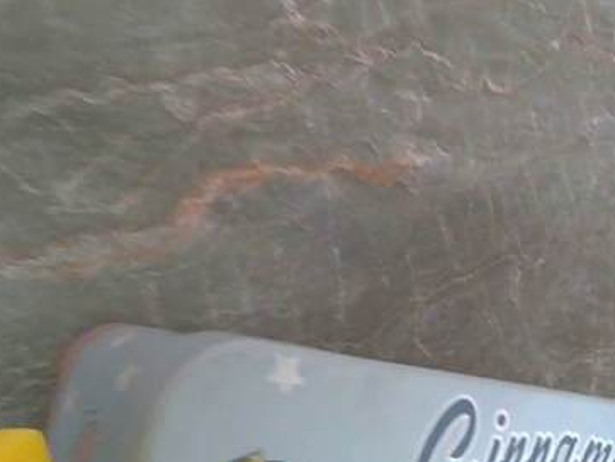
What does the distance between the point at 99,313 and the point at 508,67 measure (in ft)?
0.562

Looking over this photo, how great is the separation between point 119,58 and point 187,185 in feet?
0.120

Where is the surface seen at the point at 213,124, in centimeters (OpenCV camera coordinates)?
(-2.5, -2.9, 18.6)

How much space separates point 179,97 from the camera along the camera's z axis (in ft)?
0.595

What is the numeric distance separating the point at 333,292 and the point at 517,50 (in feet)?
0.411

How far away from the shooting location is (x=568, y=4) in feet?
0.885

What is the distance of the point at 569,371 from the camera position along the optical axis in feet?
0.842

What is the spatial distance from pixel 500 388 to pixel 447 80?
13.1 centimetres

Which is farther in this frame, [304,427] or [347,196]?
[347,196]

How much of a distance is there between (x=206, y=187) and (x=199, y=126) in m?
0.017

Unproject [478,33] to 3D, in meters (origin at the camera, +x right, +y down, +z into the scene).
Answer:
(0.063, -0.073, 0.241)

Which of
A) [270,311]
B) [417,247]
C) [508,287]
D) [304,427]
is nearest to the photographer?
[304,427]

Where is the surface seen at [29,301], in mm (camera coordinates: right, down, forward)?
(-64, 16, 161)

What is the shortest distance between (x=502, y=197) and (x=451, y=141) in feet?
0.102

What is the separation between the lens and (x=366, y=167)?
212 millimetres

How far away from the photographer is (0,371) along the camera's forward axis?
6.19 inches

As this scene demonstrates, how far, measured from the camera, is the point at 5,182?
16.0 cm

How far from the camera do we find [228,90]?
0.189m

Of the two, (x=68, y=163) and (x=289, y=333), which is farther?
(x=289, y=333)

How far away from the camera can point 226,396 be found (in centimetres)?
10.3

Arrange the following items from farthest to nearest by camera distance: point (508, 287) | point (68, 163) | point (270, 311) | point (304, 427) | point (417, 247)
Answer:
point (508, 287) > point (417, 247) > point (270, 311) > point (68, 163) > point (304, 427)

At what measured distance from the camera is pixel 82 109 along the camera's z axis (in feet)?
0.554
